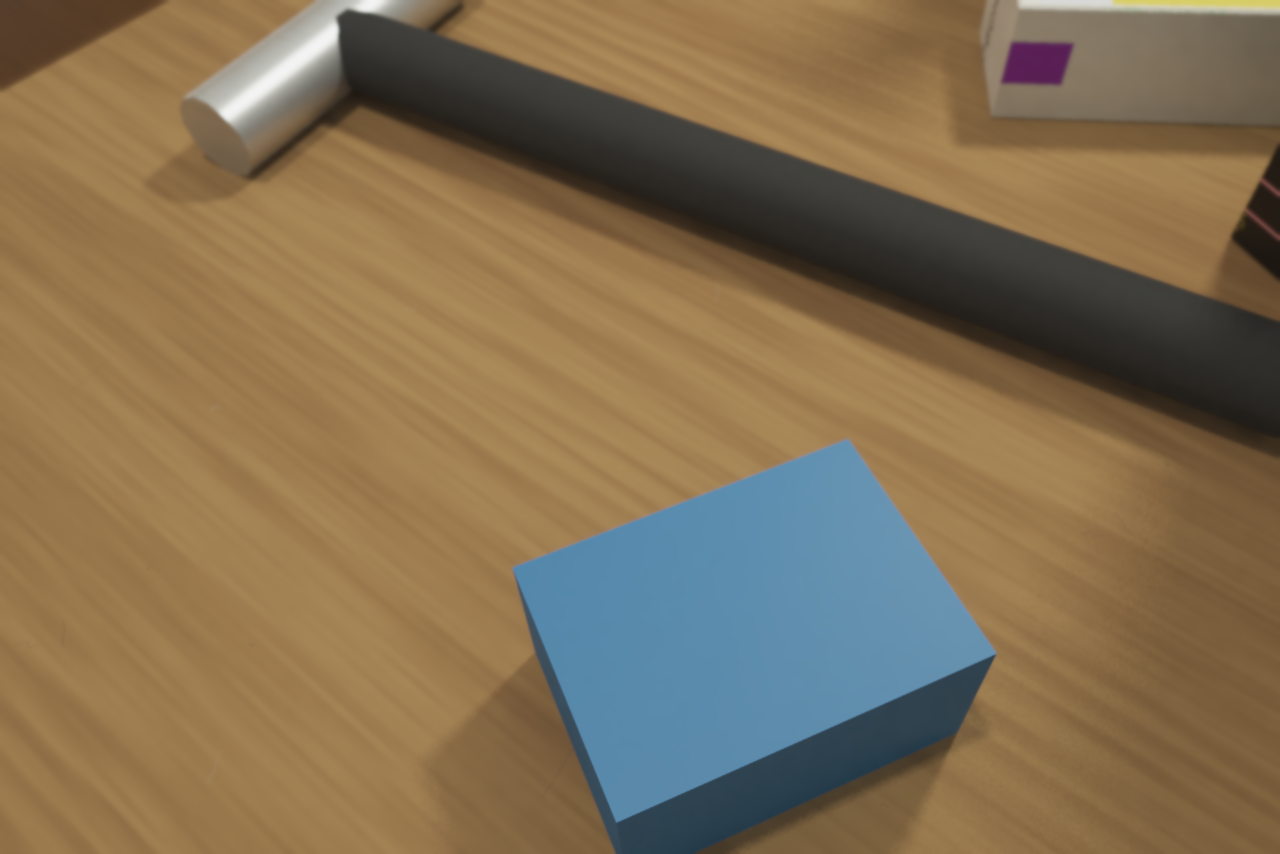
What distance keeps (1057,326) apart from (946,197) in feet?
0.228

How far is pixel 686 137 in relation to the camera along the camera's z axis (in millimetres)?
292

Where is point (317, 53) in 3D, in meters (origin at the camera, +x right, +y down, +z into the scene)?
(-0.098, -0.114, 0.329)

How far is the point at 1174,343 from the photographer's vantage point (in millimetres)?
245

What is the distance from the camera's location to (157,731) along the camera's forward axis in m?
0.222

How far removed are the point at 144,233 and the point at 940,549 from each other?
0.787 ft

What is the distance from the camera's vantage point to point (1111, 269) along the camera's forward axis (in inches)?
10.06

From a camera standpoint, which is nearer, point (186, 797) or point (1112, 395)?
point (186, 797)

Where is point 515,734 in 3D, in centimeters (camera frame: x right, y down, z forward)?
(-2.5, 6.2, 21.8)

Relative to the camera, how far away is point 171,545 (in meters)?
0.249

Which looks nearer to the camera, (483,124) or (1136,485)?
(1136,485)

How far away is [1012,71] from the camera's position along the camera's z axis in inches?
12.51

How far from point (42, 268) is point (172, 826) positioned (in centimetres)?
17.7

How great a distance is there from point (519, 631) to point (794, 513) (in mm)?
67

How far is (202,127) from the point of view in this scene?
321mm

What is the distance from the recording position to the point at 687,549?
0.202 m

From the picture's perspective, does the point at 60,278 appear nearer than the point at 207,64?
Yes

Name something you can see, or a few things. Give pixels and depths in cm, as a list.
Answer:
- block (749,651): 18.9 cm
